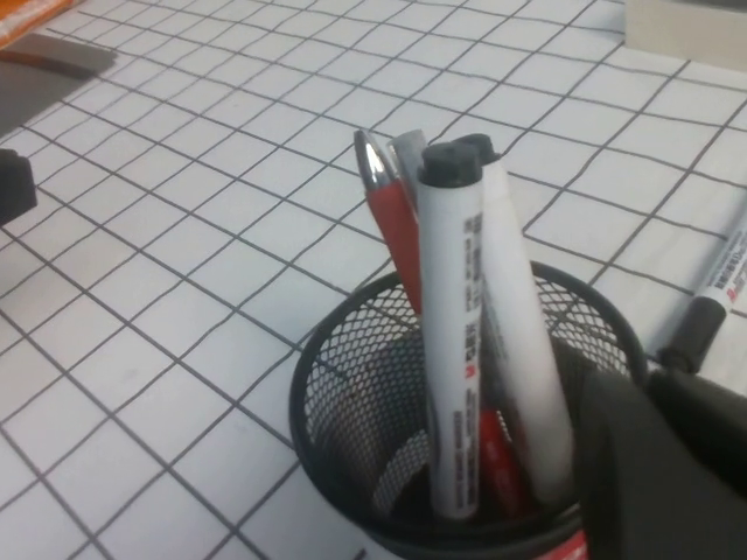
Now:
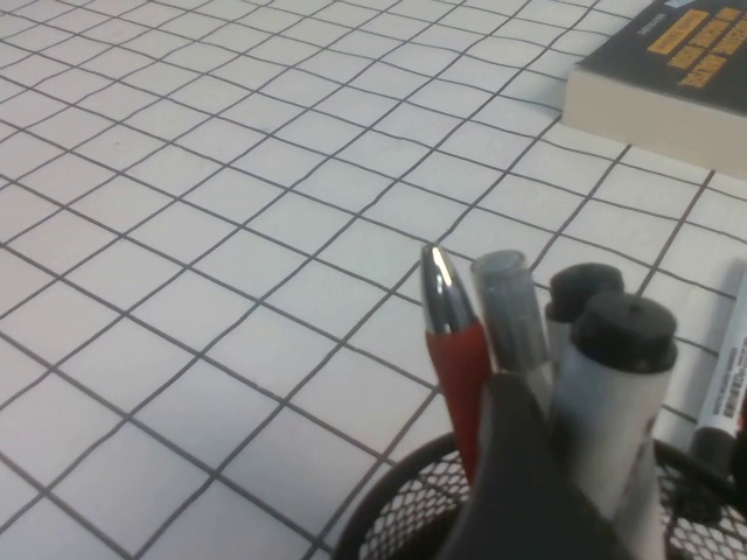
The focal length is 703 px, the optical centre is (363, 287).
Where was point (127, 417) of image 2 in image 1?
[234, 309]
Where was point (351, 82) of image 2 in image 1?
[434, 29]
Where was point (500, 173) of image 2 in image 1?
[559, 98]
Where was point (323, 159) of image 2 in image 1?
[401, 101]
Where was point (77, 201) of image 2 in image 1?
[203, 154]
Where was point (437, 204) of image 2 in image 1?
[496, 131]
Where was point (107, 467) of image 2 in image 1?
[218, 343]
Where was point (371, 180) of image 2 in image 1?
[441, 115]
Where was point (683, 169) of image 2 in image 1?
[737, 78]
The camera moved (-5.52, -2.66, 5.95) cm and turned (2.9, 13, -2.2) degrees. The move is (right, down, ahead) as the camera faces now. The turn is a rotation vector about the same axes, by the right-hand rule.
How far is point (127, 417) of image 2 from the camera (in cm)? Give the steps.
In image 1: (234, 309)
Lens distortion: small
Corrected for the turn = (234, 309) rotated by (-2.9, -13, 2.2) degrees = (57, 339)
Shift in y = 339 - 417 = -78 px
Pixels from centre = 339 - 287 = 52 px
Depth = (focal length * move down - pixels from centre * move ahead) / shift = (703 * (-2.66) - 52 * 5.95) / (-78) = (-1869.98 - 309.4) / (-78) = -2179.38 / (-78) = 27.9 cm
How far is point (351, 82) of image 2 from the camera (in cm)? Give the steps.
In image 1: (434, 29)
Lens distortion: small
Corrected for the turn = (434, 29) rotated by (-2.9, -13, 2.2) degrees = (283, 68)
Shift in x = 283 - 351 = -68 px
Pixels from centre = 283 - 363 = -80 px
Depth = (focal length * move right - pixels from centre * move ahead) / shift = (703 * (-5.52) - (-80) * 5.95) / (-68) = (-3880.56 - (-476)) / (-68) = -3404.56 / (-68) = 50.1 cm
